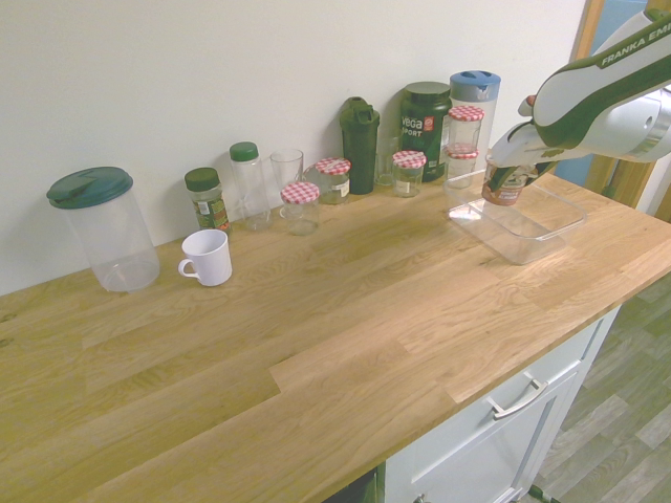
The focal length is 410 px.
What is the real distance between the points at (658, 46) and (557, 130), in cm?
12.4
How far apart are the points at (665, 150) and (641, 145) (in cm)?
3.3
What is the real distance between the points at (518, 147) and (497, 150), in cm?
3.9
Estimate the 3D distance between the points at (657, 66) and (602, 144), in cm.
12.6
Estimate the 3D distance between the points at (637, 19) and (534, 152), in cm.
21.1
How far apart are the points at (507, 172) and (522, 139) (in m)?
0.104
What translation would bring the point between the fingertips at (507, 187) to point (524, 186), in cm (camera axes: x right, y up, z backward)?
3.2, 0.2, 0.1
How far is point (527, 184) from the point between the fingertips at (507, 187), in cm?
3.6
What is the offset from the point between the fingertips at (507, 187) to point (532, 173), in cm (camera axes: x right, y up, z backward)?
3.6, 2.2, 2.3
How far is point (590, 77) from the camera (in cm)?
45.0
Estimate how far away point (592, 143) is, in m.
0.499
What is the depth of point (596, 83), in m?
0.443
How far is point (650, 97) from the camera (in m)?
0.476
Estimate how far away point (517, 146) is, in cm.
63.6
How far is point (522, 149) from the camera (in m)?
0.645
